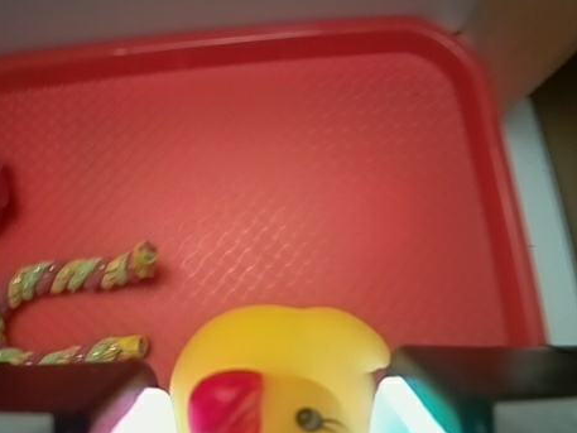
I'm wondering how far the surface at x=354, y=236 is from the surface at x=171, y=173. Use cm.
They're about 12.4 centimeters apart.
The surface at x=171, y=173 — depth? Use cm.
About 26.9 centimeters.
Give me the depth of the surface at x=498, y=243. Use cm.
Maybe 26.8 centimeters.
